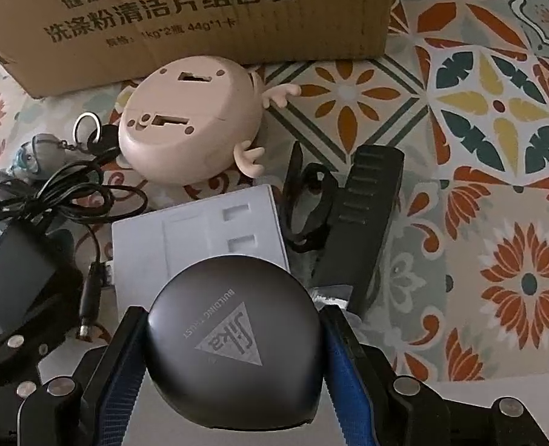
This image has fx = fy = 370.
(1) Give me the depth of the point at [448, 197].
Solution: 17 cm or so.
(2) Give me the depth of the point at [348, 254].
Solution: 13 cm or so.
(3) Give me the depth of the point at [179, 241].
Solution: 15 cm or so.
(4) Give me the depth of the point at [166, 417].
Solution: 15 cm or so.
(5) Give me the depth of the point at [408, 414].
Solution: 7 cm or so.
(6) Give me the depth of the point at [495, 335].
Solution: 14 cm or so.
